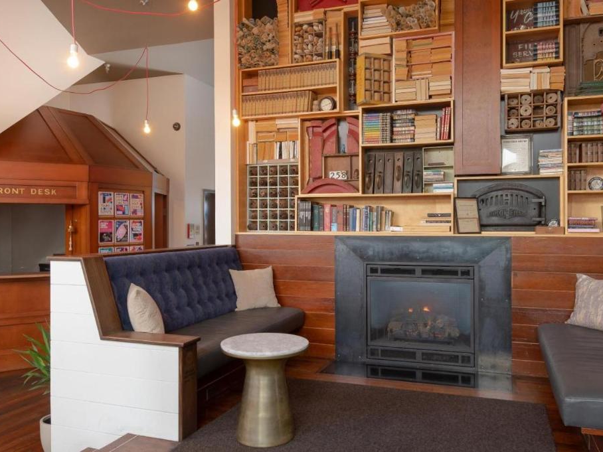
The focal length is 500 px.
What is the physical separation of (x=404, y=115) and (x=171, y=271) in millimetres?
2479

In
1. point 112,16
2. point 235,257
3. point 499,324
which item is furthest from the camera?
point 112,16

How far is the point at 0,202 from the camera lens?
587 cm

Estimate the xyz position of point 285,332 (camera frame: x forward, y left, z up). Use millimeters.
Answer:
(4113, 133, -872)

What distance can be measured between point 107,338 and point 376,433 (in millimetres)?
1610

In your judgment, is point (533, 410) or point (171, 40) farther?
point (171, 40)

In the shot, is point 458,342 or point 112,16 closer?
point 458,342

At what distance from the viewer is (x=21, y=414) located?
11.2 feet

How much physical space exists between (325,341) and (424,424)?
68.0 inches

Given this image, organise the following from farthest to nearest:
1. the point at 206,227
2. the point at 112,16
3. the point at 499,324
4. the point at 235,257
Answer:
the point at 206,227
the point at 112,16
the point at 235,257
the point at 499,324

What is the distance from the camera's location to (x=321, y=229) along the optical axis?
4861mm

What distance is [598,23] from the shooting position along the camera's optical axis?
411cm

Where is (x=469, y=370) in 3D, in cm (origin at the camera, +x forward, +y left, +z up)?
(408, -138, -118)

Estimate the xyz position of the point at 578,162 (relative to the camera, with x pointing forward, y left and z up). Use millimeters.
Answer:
(4060, -2272, 522)

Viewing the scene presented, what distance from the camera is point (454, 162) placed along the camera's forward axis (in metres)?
4.36

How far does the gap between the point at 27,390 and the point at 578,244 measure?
14.5 ft

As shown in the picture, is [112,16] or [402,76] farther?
[112,16]

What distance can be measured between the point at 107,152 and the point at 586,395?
6.73m

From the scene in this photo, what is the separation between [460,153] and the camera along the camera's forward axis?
170 inches

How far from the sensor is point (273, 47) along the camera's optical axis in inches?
196

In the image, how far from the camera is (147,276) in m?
3.43

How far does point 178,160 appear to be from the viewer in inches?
318

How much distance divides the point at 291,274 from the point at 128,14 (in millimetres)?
3848
